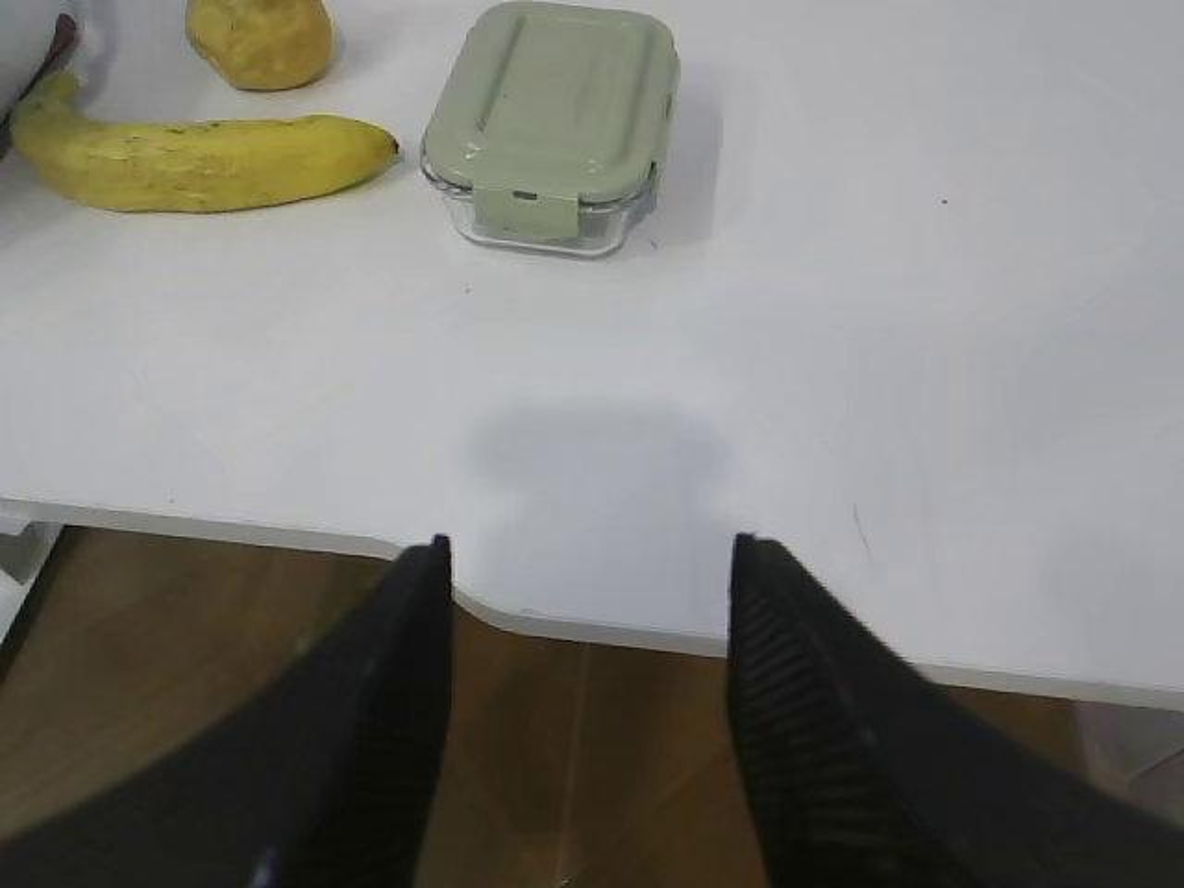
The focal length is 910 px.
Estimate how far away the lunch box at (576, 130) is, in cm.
39.7
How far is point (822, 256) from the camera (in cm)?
43.7
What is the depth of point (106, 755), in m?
1.063
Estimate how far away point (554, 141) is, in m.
0.383
